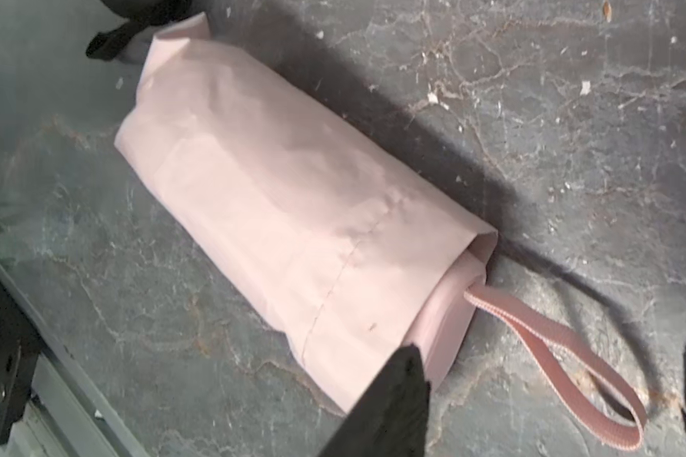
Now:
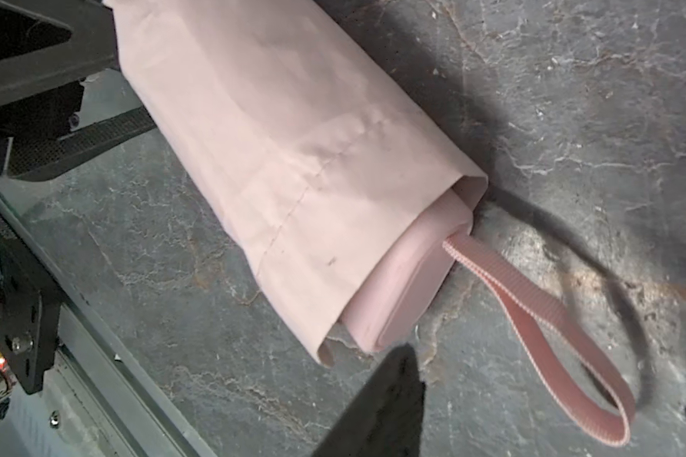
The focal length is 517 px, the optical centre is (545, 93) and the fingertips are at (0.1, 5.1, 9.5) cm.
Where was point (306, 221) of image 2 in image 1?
[345, 295]
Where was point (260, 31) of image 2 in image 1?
[285, 138]
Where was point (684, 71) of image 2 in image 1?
[678, 211]
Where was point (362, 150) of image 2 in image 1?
[388, 226]
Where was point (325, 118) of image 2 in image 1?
[352, 204]
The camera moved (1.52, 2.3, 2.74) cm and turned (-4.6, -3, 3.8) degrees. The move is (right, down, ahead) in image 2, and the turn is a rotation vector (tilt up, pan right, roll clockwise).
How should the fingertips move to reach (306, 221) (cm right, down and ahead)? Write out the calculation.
Match in image 1: (345, 295)
Lens distortion: small
Without the rotation = (345, 295) rotated by (4.6, 3, -3.8) degrees = (392, 257)
Parallax in x = 392 − 306 = 86 px
Pixels from centre = 392 − 545 = -153 px
Depth = (focal length × move right − pixels from centre × move ahead) / parallax = (517 × 1.52 − (-153) × 2.74) / 86 = (785.84 − (-419.22)) / 86 = 1205.06 / 86 = 14.0 cm
Right of the camera ≈ -6.5 cm
Down from the camera ≈ 3.2 cm
From the fingertips = (right, down, depth) − fingertips = (-6.5, 3.2, 14.0) − (0.1, 5.1, 9.5) = (-6.6, -1.9, 4.5) cm
Between the fingers? no
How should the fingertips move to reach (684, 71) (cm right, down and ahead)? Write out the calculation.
Match in image 1: (678, 211)
Lens distortion: small, but non-square pixels can throw off triangulation
Estimated depth ≈ 13.0 cm
Right of the camera = (x − centre x) × depth / focal length = (684 − 545) × 13.0 / 517 = 3.5 cm
Down from the camera = (y − centre y) × depth / focal length = (71 − 93) × 13.0 / 517 = -0.6 cm
From the fingertips = (right, down, depth) − fingertips = (3.5, -0.6, 13.0) − (0.1, 5.1, 9.5) = (3.4, -5.7, 3.5) cm
Between the fingers? no
